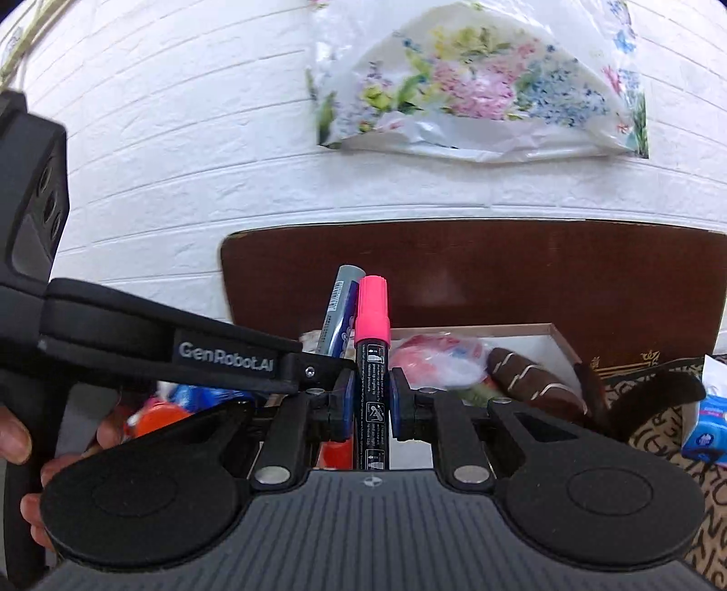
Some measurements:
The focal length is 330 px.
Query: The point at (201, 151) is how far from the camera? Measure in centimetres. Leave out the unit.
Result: 42.0
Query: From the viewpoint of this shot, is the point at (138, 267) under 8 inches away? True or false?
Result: false
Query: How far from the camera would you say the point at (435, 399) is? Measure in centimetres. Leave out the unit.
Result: 9.4
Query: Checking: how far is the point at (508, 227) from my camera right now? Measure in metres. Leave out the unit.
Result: 0.398
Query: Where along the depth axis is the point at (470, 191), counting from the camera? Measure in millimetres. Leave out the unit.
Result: 414
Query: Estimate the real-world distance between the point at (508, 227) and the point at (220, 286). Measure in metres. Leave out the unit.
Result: 0.419
